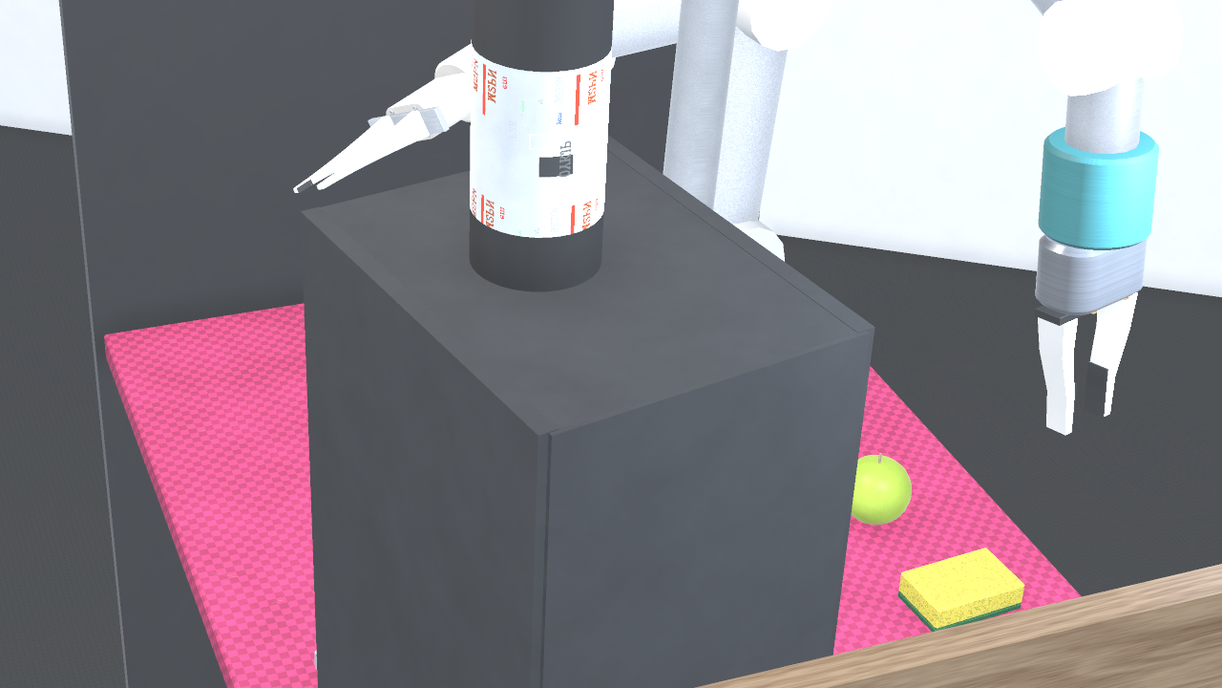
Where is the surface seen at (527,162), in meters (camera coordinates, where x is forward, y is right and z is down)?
(1.329, -0.052, -0.113)

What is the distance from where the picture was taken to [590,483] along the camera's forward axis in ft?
4.18

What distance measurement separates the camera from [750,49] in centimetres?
197.3

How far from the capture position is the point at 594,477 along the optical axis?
127.4cm

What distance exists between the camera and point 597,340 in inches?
52.36

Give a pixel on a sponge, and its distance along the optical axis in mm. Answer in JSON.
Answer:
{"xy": [960, 590], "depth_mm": 1884}

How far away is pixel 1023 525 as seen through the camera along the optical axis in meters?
3.62

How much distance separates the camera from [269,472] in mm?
2038

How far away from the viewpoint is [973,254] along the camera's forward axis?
4.39 metres

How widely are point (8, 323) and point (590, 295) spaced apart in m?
2.89

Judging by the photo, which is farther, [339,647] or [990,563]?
[990,563]

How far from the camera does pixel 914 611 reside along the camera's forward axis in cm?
189.6

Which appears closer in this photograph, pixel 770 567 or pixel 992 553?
pixel 770 567

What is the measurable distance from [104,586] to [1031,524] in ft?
5.06

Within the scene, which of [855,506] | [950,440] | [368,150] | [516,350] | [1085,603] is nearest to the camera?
[1085,603]

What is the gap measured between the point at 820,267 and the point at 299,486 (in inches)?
97.03

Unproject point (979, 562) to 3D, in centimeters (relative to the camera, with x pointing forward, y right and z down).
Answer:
(192.0, 33.2, 19.7)

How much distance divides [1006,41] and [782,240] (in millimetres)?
632
